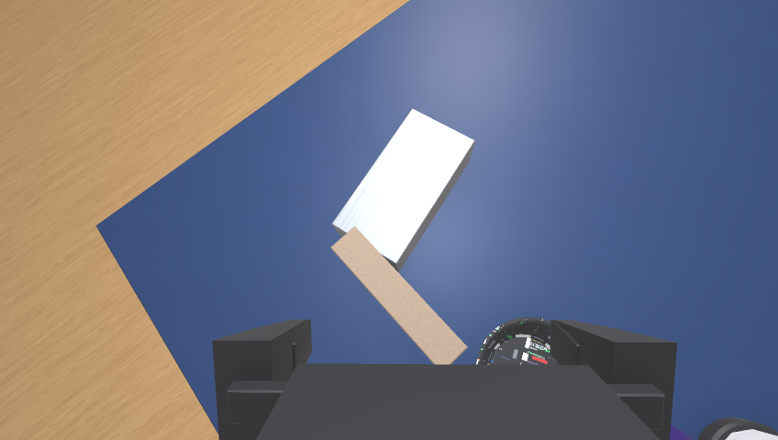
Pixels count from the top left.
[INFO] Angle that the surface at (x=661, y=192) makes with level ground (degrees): 0
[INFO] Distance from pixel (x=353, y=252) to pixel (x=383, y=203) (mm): 133
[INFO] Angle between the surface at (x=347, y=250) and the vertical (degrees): 90
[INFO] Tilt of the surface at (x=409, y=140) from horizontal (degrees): 0
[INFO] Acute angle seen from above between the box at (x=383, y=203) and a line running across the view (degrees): 57
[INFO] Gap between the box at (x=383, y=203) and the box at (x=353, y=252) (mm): 5
